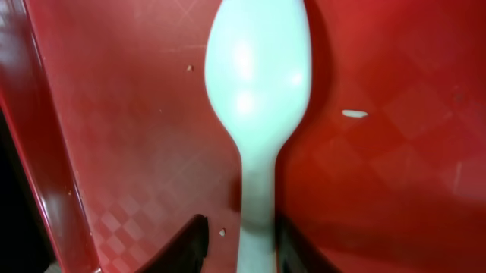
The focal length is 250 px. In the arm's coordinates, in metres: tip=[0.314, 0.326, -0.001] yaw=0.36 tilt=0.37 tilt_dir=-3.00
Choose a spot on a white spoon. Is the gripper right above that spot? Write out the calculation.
White spoon: at (259, 69)
Spot straight below the gripper: (240, 226)
Gap right in the picture ≈ 0.009 m
Gap up in the picture ≈ 0.060 m
Picture right, in the arm's axes = (cos(yaw), sin(yaw)) = (cos(0.36), sin(0.36)) = (0.936, 0.352)
Picture up, in the arm's axes = (-sin(yaw), cos(yaw)) = (-0.352, 0.936)
Move = gap right × picture right + gap up × picture up = 0.009 × (0.936, 0.352) + 0.060 × (-0.352, 0.936) = (-0.013, 0.059) m
Goal = tip + move = (0.314, 0.326) + (-0.013, 0.059) = (0.301, 0.385) m
Length of the move = √((-0.013)² + 0.059²) = 0.060 m
Lined up (within 0.02 m)? 0.060 ≥ 0.02, so no
